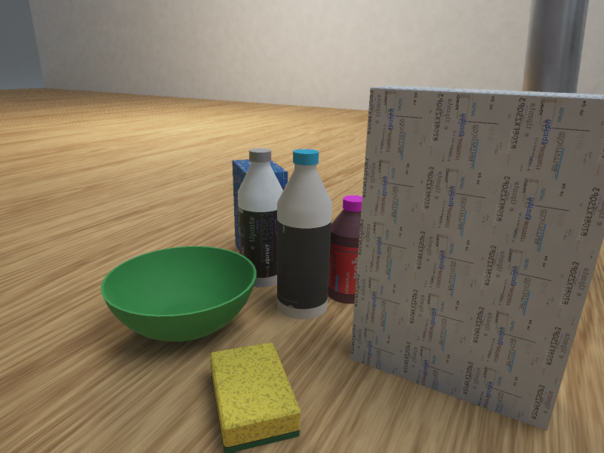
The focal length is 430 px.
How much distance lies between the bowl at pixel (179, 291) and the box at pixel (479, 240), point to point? 383 mm
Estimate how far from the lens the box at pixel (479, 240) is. 356 mm
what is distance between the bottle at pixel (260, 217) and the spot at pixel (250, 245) 46 mm
